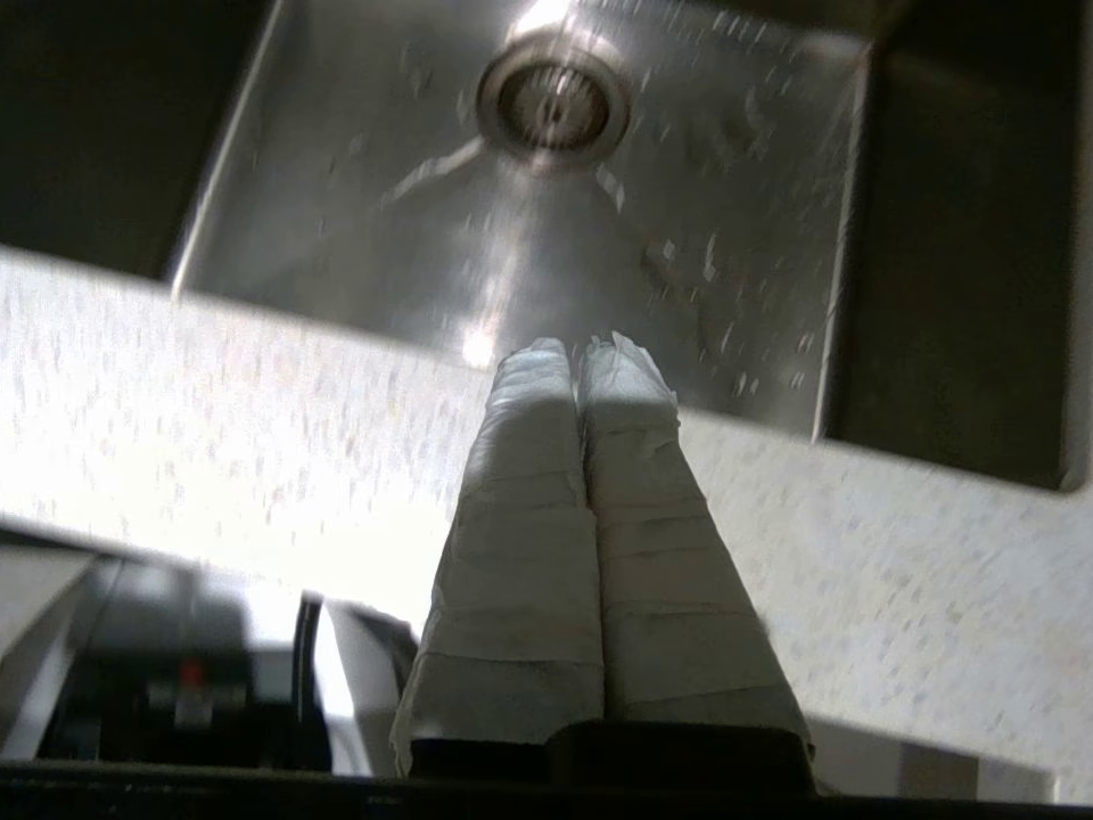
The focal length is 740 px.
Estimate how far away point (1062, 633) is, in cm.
26.5
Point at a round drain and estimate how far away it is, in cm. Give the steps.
Pixel: (549, 98)
Opposite edges: (492, 64), (616, 144)
Size in the image = sqrt((616 - 492)**2 + (144 - 64)**2) = 148 px
True size ~ 11.7 cm
Depth = focal length * true size / size in the image = 740 * 11.7 / 148 = 58.5 cm
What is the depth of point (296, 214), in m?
0.544
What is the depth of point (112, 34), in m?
0.418
